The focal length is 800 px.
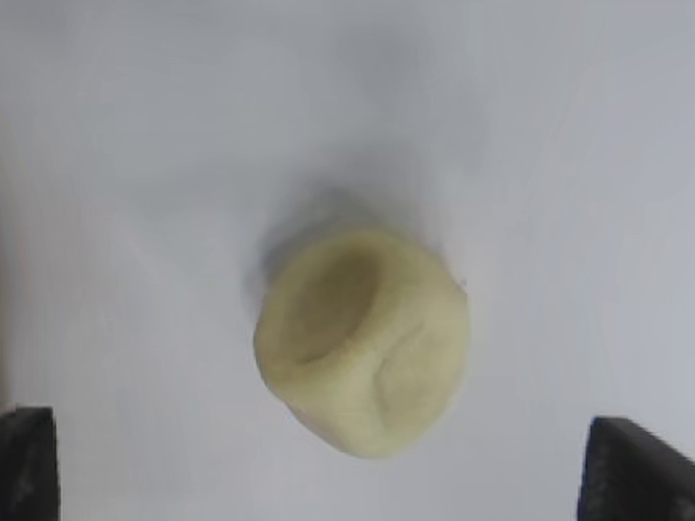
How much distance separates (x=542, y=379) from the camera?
0.790ft

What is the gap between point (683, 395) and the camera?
0.766 ft

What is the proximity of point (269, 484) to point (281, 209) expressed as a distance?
0.309 feet

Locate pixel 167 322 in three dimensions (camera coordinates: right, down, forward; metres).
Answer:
(-0.059, 0.020, 0.260)

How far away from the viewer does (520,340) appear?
239 millimetres

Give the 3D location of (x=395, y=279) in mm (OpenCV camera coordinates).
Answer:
(12, 5, 202)

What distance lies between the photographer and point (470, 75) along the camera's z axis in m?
0.225

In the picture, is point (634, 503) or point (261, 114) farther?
point (261, 114)

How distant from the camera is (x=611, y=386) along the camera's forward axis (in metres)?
0.237

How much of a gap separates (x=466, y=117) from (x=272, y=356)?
0.087m

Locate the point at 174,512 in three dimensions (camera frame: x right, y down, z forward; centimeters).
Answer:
(-6.1, 8.8, 27.7)

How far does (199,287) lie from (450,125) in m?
0.094

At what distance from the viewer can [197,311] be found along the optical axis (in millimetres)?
257

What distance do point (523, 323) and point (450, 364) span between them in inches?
1.55

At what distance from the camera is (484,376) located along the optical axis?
0.244 meters

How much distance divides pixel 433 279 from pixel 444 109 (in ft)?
0.173

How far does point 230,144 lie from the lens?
241 mm

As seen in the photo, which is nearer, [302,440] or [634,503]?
[634,503]

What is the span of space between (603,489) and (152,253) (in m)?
0.174

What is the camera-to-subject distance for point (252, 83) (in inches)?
9.30
